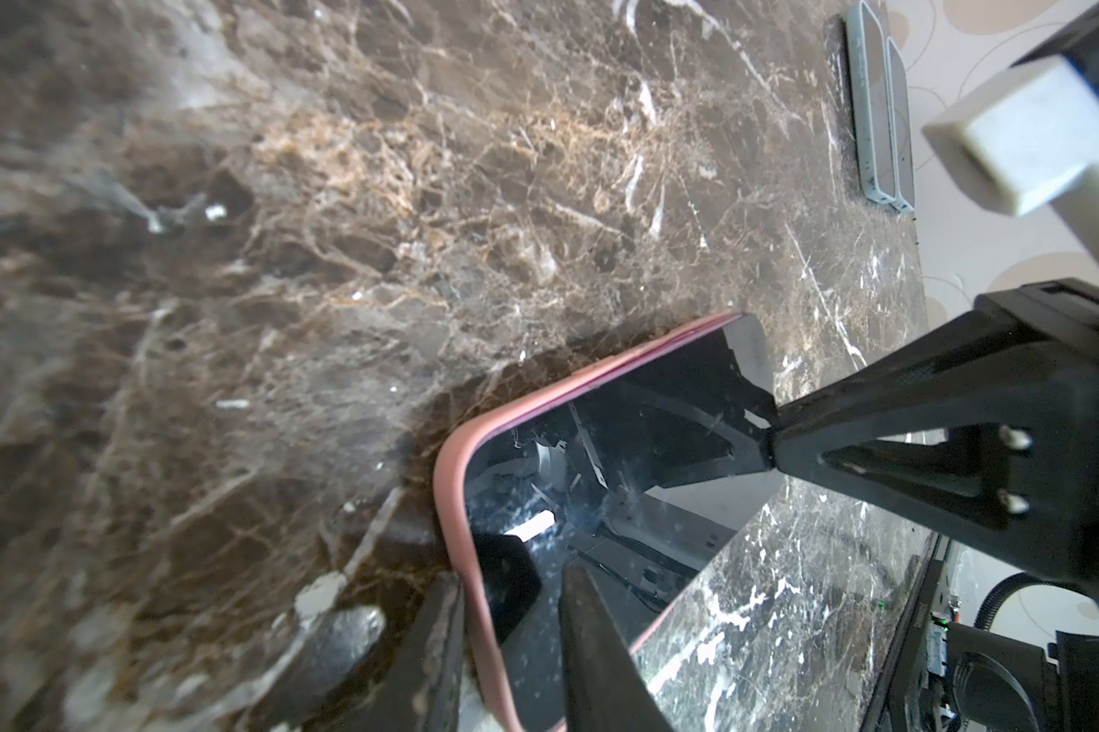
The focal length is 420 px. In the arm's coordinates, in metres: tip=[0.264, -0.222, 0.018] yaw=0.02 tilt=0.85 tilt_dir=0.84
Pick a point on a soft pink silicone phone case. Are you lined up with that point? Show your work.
Soft pink silicone phone case: at (605, 370)
Where the gripper would land, going straight down: (506, 600)
Offset right in the picture: about 0.035 m
Offset up in the picture: about 0.049 m
Picture right, in the arm's axes = (cos(yaw), sin(yaw)) = (cos(0.02), sin(0.02)) = (1.000, 0.020)
Picture up, in the arm's axes = (-sin(yaw), cos(yaw)) = (-0.020, 1.000)
Move = offset right * picture right + offset up * picture up = 0.035 * (1.000, 0.020) + 0.049 * (-0.020, 1.000) = (0.034, 0.050) m
Target = tip + move = (0.264, -0.222) + (0.034, 0.050) = (0.298, -0.172) m
Distance to move = sqrt(0.034^2 + 0.050^2) = 0.060 m
Lined up (within 0.02 m)? 0.060 >= 0.02, so no
